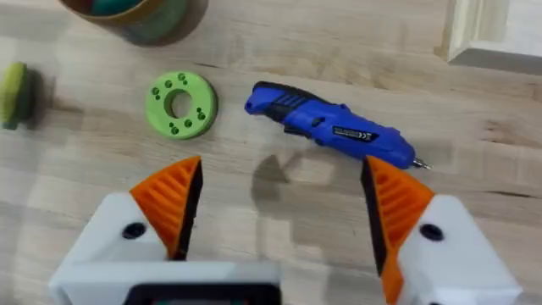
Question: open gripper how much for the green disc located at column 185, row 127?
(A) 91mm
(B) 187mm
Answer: A

